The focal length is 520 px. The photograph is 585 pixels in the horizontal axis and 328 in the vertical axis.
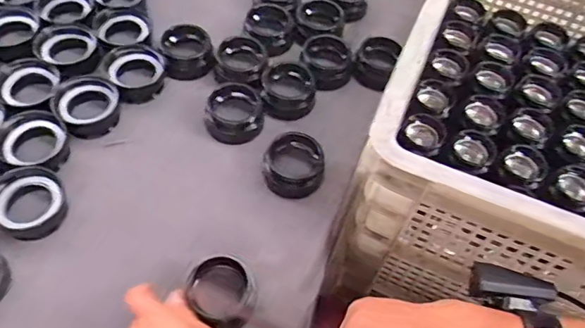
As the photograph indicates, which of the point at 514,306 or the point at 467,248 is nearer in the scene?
the point at 514,306

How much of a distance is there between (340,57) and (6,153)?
0.39m

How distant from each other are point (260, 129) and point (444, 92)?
1.006ft

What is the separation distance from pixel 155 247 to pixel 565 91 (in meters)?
0.60

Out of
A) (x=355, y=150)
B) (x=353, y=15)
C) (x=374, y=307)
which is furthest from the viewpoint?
(x=353, y=15)

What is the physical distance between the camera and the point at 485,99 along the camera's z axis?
74.0 centimetres

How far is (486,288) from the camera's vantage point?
1.504 feet

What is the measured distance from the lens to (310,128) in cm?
59.9

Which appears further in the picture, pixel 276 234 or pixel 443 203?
pixel 276 234

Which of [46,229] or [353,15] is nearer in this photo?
[46,229]

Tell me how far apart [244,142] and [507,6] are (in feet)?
1.67

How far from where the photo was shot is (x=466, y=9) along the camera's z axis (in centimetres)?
84.0

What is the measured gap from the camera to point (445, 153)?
2.291 ft

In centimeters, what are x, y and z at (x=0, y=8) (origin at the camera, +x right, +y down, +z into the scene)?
(-36.1, -19.2, 64.0)

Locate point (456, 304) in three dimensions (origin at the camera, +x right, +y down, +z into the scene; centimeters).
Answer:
(13.8, 11.9, 43.7)

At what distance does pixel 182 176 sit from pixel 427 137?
34.0cm

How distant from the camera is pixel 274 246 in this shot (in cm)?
52.6

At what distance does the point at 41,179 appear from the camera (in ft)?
1.69

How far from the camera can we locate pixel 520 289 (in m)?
0.46

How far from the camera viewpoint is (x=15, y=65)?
0.59m

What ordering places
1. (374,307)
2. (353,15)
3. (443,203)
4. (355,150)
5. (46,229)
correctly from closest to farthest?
1. (374,307)
2. (443,203)
3. (46,229)
4. (355,150)
5. (353,15)

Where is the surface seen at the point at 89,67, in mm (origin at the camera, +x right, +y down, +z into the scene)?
(-248, -118, 633)

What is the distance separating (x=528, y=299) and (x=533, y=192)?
257 millimetres
